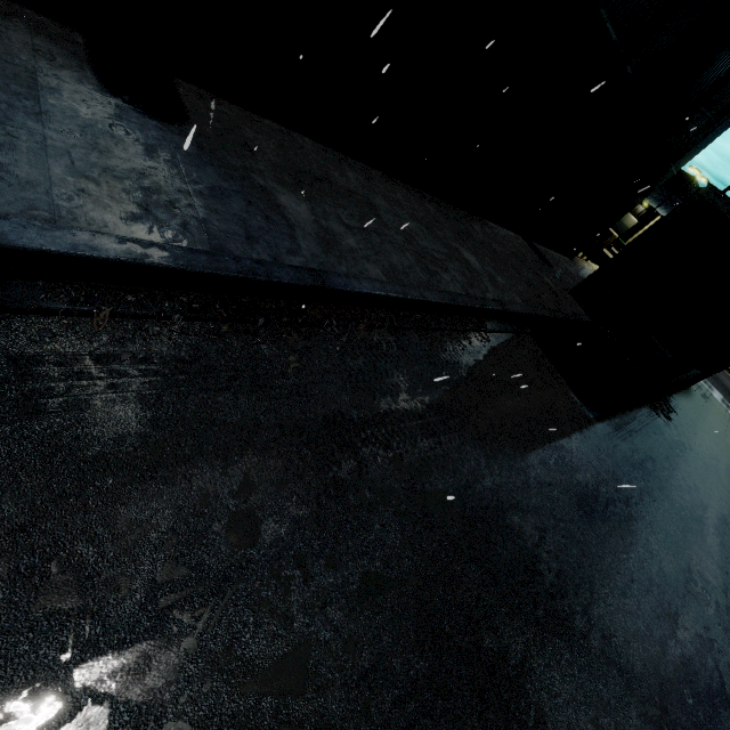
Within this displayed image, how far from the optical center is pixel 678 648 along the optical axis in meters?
4.77

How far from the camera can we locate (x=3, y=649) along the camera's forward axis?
69.3 inches

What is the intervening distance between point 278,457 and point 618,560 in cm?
521

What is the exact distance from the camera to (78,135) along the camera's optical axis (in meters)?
3.74

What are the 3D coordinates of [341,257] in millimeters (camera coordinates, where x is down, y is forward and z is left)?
(-1572, 5324, 341)

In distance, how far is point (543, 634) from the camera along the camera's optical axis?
144 inches

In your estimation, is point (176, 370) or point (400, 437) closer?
point (176, 370)

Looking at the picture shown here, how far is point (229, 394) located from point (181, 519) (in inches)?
43.8

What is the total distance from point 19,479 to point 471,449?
14.3 ft

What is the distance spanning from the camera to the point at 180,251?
355 cm

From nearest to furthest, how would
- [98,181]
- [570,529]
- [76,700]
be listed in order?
[76,700]
[98,181]
[570,529]

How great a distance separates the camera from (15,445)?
223 cm

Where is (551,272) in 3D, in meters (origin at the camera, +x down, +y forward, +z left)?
(-3.45, 13.55, -6.92)

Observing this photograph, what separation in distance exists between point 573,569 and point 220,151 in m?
7.26

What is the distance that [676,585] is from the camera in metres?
5.71

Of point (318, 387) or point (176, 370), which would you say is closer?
point (176, 370)

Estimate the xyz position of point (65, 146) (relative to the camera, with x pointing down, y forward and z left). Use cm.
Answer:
(-213, 355, 291)

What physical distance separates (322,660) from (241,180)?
17.7ft

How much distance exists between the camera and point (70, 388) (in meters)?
2.58

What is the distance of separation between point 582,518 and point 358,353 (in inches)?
161

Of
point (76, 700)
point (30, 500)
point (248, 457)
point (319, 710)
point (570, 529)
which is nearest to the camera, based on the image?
point (76, 700)

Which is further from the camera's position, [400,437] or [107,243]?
[400,437]

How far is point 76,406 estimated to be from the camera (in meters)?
2.54
